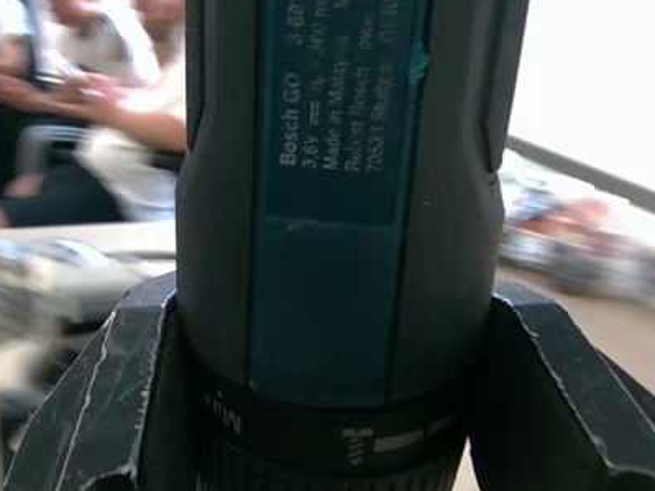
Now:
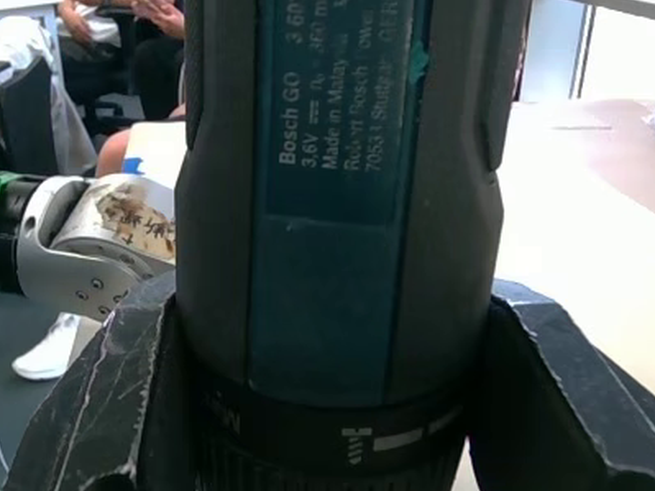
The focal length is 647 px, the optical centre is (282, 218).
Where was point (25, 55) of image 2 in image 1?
out of view
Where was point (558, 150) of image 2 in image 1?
hidden
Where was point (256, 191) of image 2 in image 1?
on the gripper
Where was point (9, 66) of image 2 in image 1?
out of view
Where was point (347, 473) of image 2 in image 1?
on the gripper
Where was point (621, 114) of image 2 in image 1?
hidden
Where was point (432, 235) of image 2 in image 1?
on the gripper
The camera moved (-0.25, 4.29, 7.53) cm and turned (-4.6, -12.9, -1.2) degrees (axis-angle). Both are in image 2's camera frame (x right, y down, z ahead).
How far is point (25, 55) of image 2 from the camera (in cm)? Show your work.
Same point in image 1: out of view, so can't triangulate
Depth by eye ~ 159.6 cm
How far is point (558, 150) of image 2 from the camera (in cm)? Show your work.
Same point in image 1: hidden, so can't triangulate
Depth by eye ~ 59.5 cm
